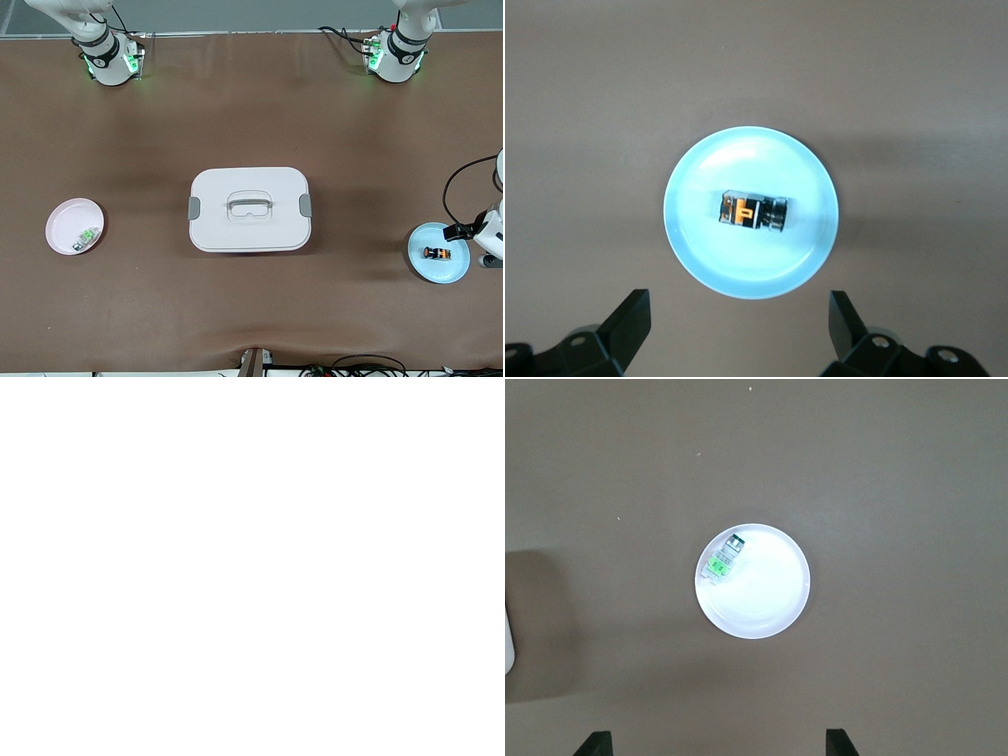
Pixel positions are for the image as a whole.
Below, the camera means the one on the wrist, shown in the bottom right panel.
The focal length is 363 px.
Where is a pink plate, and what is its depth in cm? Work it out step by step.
Pixel: (765, 605)
Opposite edges: (752, 523), (752, 639)
Size in pixels = 639 - 523 = 116 px
Actual size ~ 18.6 cm
Depth = focal length * actual size / size in pixels = 363 * 18.6 / 116 = 58.2 cm
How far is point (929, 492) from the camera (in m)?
0.569
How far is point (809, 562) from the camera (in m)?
0.589
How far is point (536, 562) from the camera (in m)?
0.604
